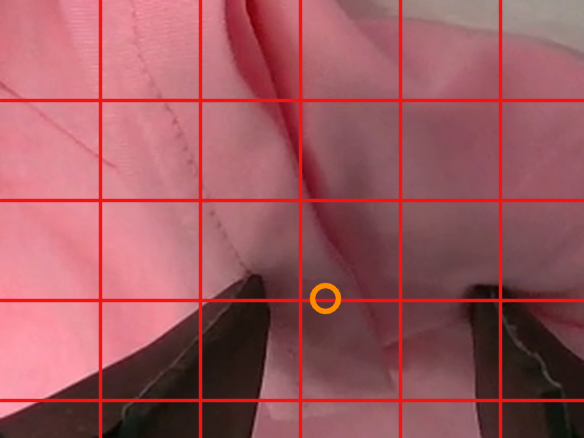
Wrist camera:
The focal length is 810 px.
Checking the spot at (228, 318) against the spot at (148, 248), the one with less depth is the spot at (228, 318).
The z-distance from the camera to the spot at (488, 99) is 0.124 m.
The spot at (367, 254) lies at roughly 0.143 m from the camera.
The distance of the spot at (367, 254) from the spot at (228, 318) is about 0.031 m.
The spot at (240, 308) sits 0.130 m from the camera.
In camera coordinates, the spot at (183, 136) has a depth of 0.139 m.
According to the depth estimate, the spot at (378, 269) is 0.144 m from the camera.
